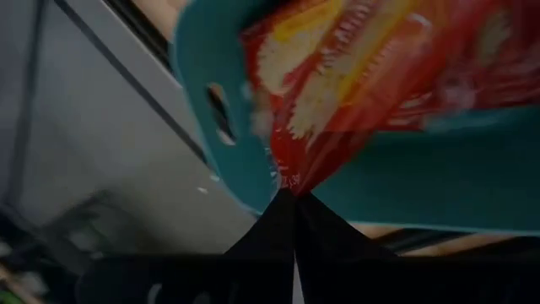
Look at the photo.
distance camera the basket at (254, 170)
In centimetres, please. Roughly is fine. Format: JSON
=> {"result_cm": 27}
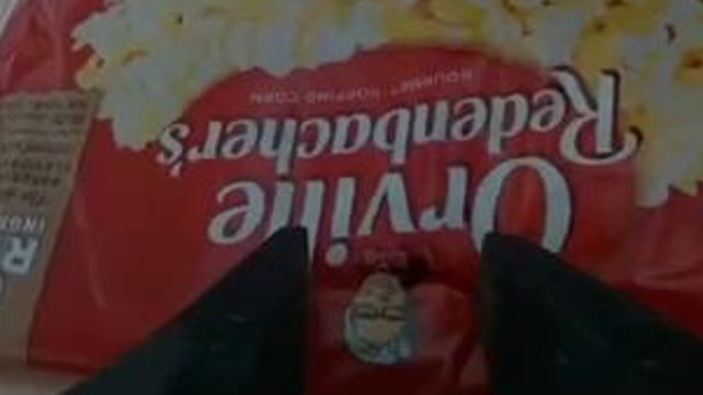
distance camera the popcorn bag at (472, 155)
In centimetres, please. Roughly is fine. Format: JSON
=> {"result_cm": 11}
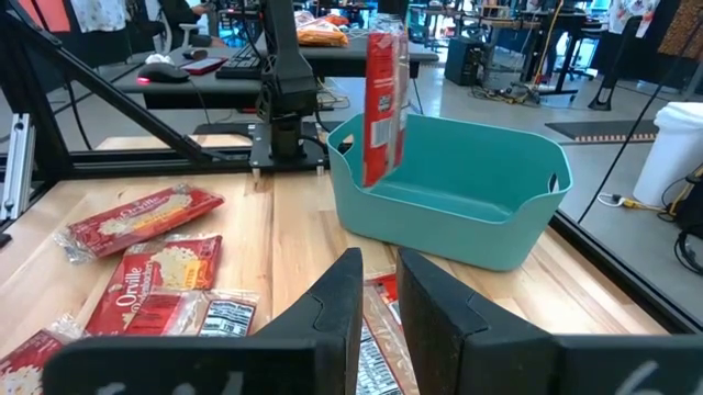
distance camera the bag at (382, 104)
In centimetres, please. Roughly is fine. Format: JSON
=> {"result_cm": 38}
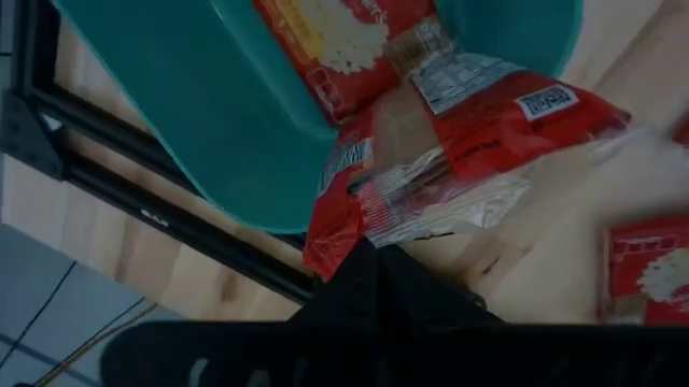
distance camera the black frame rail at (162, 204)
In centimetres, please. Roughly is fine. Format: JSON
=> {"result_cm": 32}
